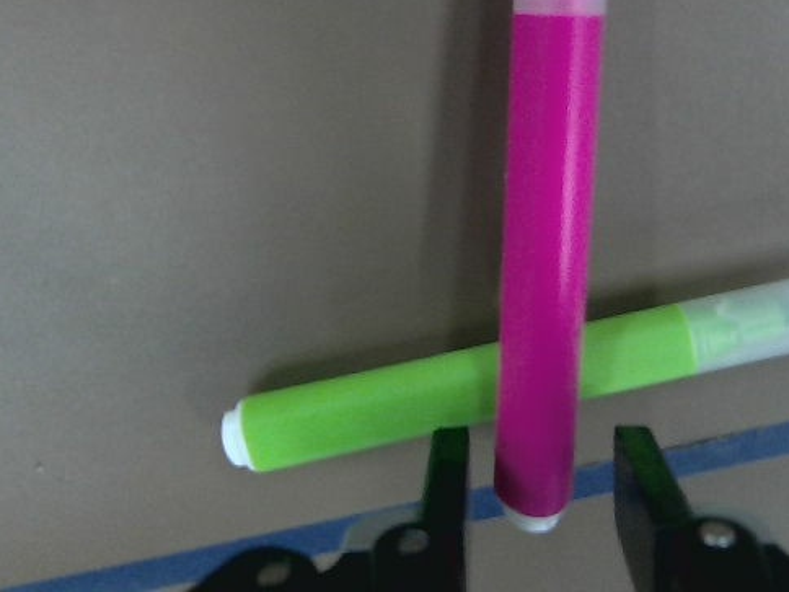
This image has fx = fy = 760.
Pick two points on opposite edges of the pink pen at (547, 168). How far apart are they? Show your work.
Actual size: about 1.5 cm
Edge pixels: (508, 166), (594, 171)
Apparent size = sqrt((594 - 508)^2 + (171 - 166)^2) = 86 px
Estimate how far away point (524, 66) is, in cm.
12.4
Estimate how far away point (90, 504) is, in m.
0.173
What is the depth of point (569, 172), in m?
0.125
